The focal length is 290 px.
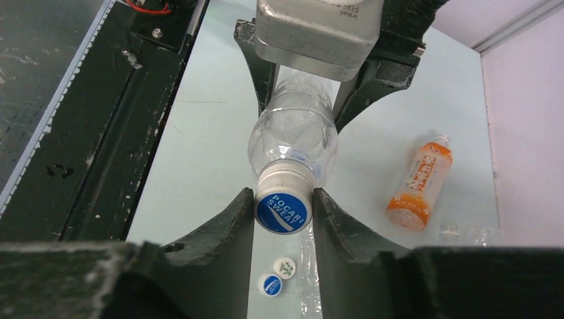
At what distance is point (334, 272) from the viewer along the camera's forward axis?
0.257 feet

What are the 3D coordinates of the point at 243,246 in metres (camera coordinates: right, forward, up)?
(-0.015, 0.106, -0.032)

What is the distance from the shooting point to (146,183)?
37.4 centimetres

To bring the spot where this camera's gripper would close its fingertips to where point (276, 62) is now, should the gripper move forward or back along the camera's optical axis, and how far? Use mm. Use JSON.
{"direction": "back", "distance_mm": 40}

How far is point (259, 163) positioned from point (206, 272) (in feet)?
0.35

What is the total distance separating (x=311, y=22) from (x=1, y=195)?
39.8 cm

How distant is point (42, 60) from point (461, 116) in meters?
0.80

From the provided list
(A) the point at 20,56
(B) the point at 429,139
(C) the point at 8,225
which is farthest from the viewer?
(B) the point at 429,139

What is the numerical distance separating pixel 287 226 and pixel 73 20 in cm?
44.8

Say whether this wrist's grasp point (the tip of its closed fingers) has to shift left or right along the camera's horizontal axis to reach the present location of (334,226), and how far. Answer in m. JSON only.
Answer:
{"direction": "right", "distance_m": 0.017}

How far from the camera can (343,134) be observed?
522 millimetres

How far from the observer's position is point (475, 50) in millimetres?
809

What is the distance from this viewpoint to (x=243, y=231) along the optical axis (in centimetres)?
10.8

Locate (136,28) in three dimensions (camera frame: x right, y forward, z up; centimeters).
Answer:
(-21.9, 42.0, 19.4)

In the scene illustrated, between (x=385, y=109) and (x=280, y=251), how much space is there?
35.7 centimetres

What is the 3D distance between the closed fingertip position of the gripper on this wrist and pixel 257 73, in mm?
88

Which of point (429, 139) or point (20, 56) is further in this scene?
point (429, 139)

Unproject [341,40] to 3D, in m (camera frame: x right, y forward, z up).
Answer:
(0.019, 0.093, 0.039)

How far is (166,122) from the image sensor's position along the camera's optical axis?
0.41 meters

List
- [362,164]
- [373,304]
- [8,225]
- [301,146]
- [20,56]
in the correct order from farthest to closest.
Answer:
[362,164] → [20,56] → [8,225] → [301,146] → [373,304]

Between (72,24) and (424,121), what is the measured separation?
2.128ft

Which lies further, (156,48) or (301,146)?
(156,48)

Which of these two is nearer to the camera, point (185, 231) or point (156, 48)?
point (185, 231)

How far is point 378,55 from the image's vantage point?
14.8 centimetres

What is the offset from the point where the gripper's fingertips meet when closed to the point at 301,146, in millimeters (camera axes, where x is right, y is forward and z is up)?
(10, 12, 25)

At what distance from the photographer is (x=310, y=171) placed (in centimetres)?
15.1

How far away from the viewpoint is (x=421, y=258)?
36 mm
